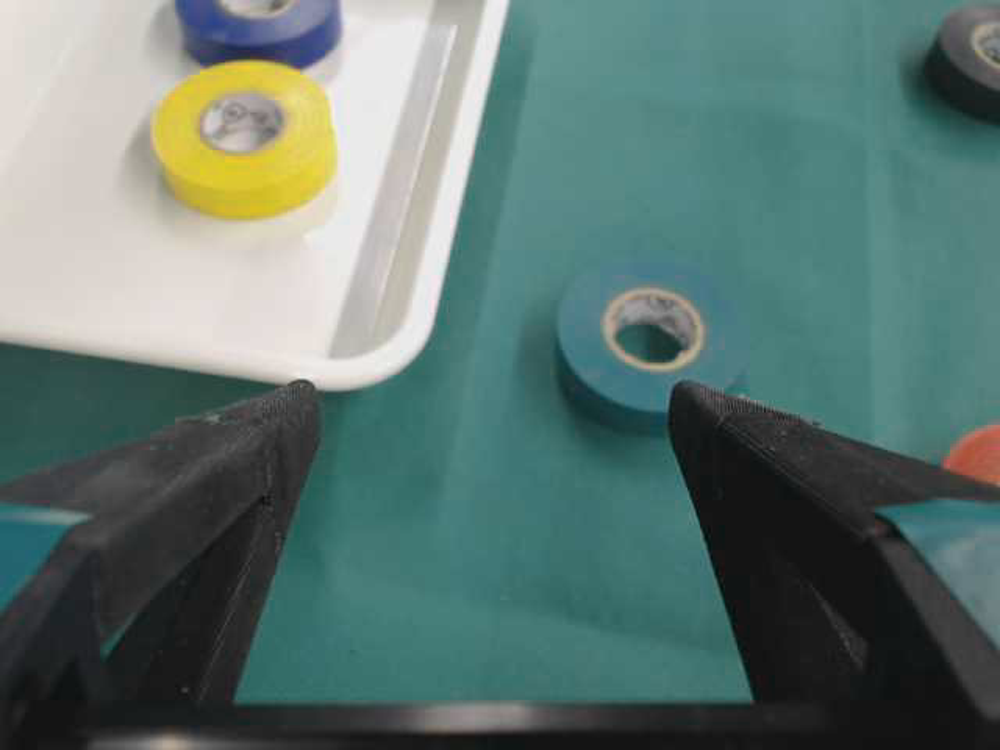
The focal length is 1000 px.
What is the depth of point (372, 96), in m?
0.462
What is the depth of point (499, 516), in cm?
34.7
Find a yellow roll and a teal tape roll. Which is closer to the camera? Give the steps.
Yellow roll: at (244, 141), depth ≈ 42.0 cm
Teal tape roll: at (622, 389), depth ≈ 35.8 cm
Comparison: 35.8 < 42.0
Closer: teal tape roll
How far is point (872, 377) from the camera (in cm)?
38.6
